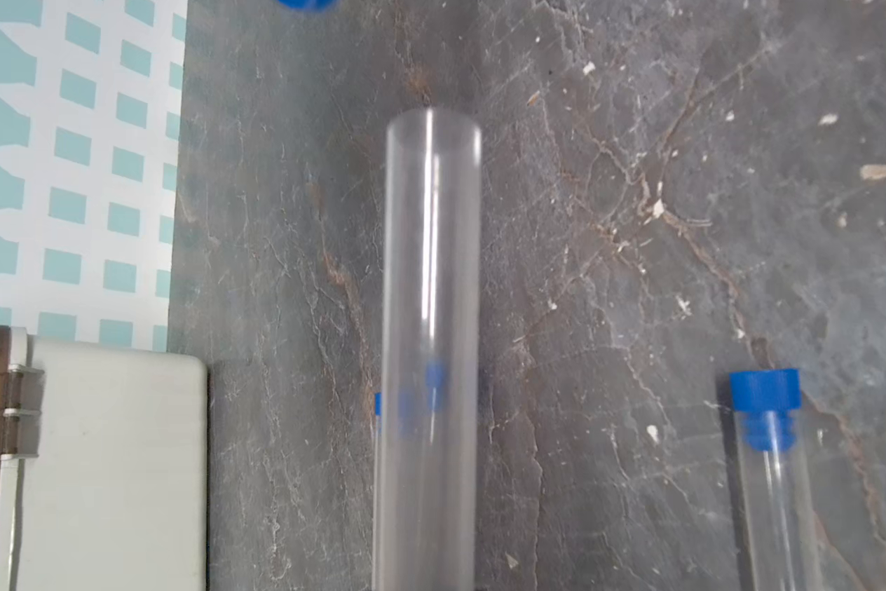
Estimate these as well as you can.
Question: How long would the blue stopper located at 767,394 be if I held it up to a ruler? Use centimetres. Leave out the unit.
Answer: 2.0

